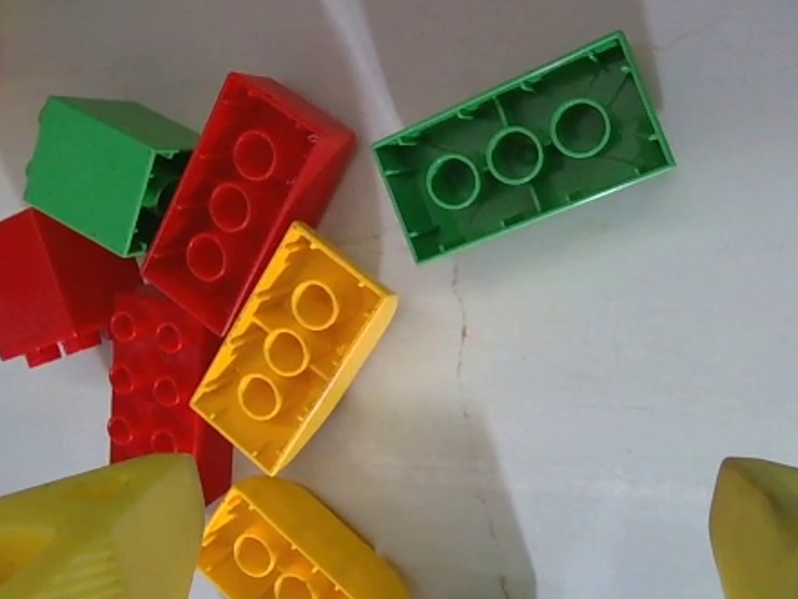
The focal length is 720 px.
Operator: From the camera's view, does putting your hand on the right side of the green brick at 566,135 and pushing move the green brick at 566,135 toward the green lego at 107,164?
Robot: Yes.
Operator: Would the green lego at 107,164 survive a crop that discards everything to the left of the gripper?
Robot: No.
